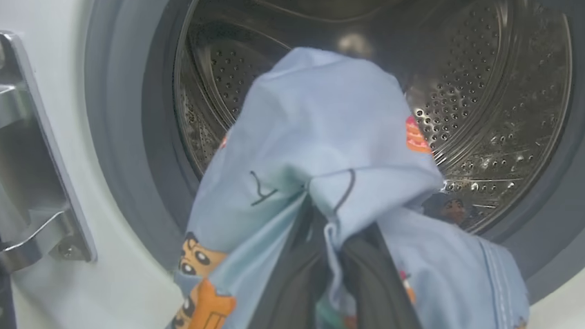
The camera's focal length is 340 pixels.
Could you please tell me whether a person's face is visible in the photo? No, there isn't one.
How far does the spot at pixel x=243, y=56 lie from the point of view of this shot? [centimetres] 53.1
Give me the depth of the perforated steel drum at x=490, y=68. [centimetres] 50.4
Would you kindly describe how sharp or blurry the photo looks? The photo looks somewhat soft and hazy, with the gripper in the foreground blurred.
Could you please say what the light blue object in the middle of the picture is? A printed piece of fabric
